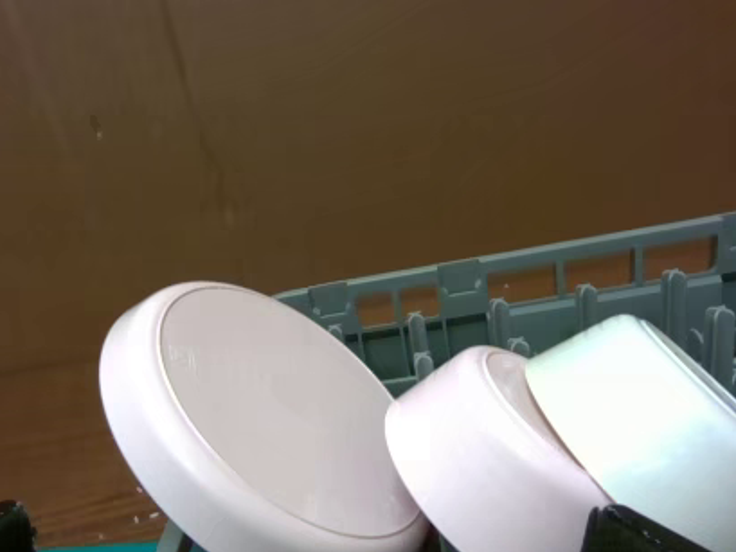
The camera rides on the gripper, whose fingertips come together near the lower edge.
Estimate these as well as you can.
Measure the sideways offset of the white bowl at (x=245, y=403) from the jaws. [cm] Round it. -> left: 3 cm
Along the gripper's forward direction, how far do the fingertips have left to the white bowl at (x=245, y=403)? [cm] Round it. -> roughly 14 cm
